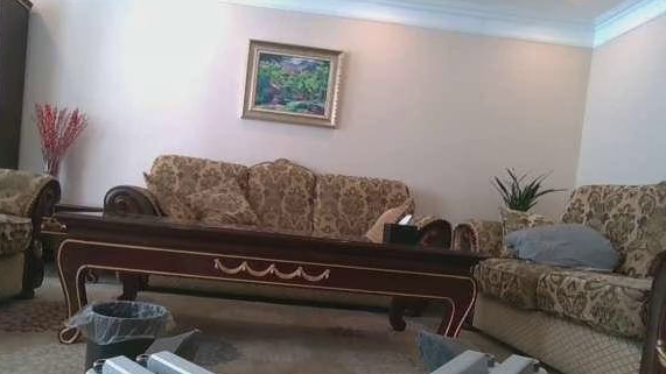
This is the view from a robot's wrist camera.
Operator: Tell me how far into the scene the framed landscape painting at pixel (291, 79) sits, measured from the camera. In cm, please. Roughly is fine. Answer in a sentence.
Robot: From the lens, the framed landscape painting at pixel (291, 79) is about 380 cm away.
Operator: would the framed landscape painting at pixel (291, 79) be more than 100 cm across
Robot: no
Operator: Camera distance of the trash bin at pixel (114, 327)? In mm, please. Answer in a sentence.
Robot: The depth of the trash bin at pixel (114, 327) is 1226 mm.
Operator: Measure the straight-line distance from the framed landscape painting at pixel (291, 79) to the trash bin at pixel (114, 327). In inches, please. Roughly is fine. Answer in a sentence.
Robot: The segment joining the framed landscape painting at pixel (291, 79) and the trash bin at pixel (114, 327) has a length of 120 in.
